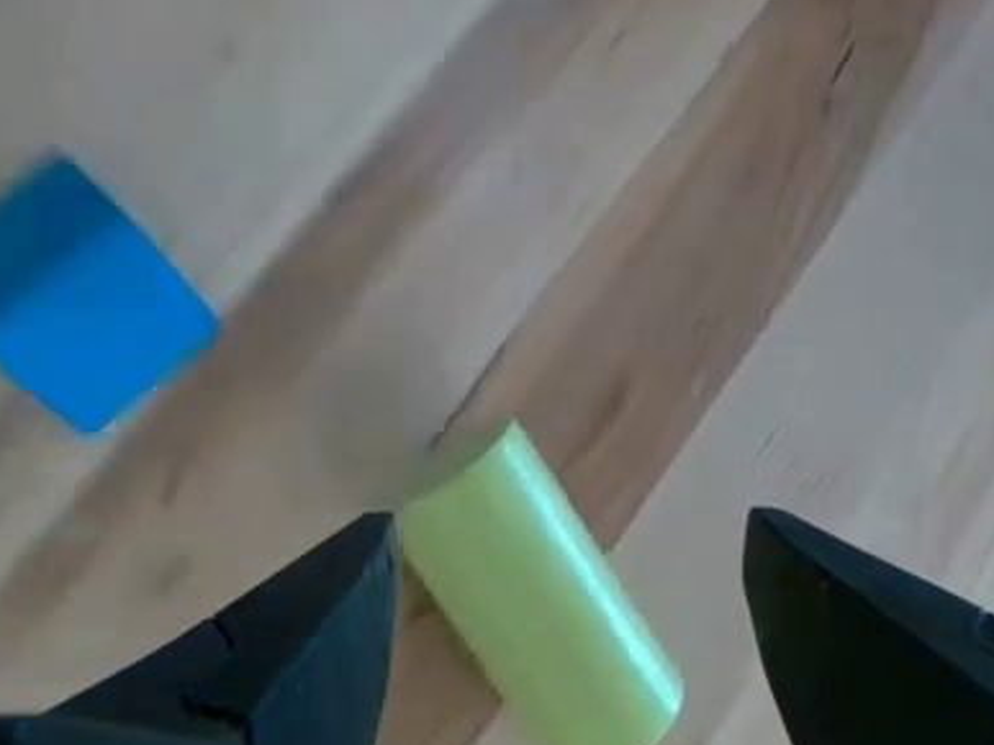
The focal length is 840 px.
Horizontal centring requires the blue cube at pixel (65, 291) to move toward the right.
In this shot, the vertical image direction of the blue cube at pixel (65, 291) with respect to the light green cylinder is up.
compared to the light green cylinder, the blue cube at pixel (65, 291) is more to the left in this shot.
